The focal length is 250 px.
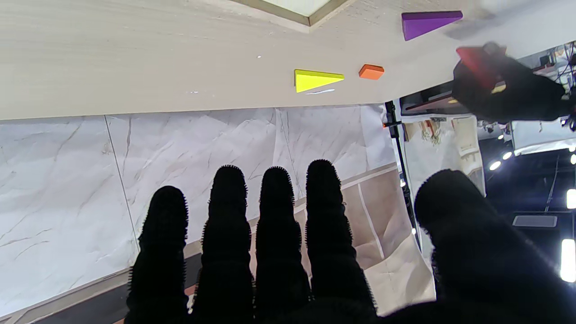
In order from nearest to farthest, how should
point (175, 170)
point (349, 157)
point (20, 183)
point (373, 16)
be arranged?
point (373, 16) < point (20, 183) < point (175, 170) < point (349, 157)

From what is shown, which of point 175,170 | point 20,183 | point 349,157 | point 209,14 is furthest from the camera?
point 349,157

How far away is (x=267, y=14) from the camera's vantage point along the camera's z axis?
21.1 centimetres

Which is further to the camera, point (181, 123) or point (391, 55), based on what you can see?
point (181, 123)

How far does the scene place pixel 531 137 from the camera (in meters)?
4.171

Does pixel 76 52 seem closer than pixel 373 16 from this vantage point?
Yes

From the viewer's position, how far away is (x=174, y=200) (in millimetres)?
105

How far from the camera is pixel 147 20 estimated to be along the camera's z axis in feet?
0.657

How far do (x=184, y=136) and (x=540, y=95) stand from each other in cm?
59.9

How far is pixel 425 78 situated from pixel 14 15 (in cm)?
76.5

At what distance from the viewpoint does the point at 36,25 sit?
17.5cm

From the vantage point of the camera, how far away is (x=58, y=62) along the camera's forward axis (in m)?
0.226

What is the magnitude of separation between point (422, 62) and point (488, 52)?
16.4 centimetres

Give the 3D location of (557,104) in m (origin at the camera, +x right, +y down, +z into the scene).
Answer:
(0.374, -0.083, 0.324)

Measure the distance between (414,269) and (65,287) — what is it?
47.73 inches

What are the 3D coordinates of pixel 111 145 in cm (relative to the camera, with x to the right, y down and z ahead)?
(-30.7, -3.7, 44.4)

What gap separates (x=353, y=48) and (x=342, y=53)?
1.8 centimetres

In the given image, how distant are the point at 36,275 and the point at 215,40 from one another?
17.06 inches

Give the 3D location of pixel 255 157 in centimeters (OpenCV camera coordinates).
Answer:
(-6.6, -2.2, 64.8)

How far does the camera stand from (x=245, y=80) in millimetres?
387

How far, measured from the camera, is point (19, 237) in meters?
0.353

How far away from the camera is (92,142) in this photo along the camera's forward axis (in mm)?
425

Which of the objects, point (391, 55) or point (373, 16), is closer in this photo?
point (373, 16)
